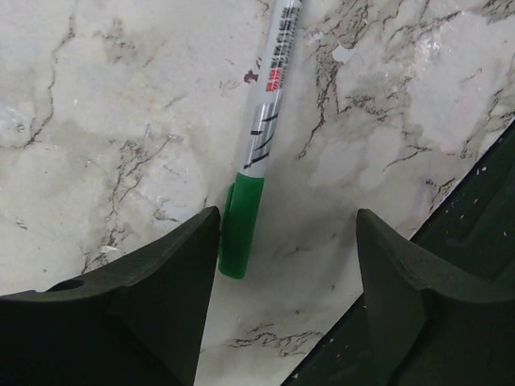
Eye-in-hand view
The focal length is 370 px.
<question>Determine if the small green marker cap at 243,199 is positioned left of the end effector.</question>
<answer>yes</answer>
